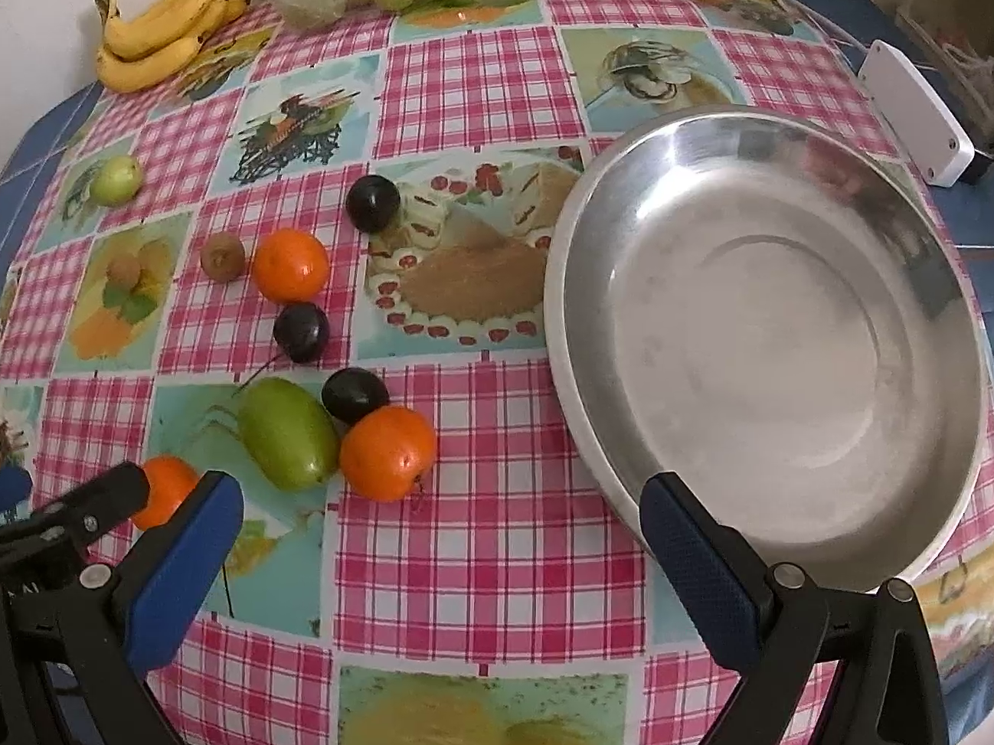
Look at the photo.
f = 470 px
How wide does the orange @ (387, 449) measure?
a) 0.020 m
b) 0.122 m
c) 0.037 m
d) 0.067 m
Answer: c) 0.037 m
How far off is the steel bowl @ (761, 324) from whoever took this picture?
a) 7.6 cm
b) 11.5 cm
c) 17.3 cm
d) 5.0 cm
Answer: c) 17.3 cm
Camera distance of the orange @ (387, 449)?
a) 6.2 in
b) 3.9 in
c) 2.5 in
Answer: a) 6.2 in
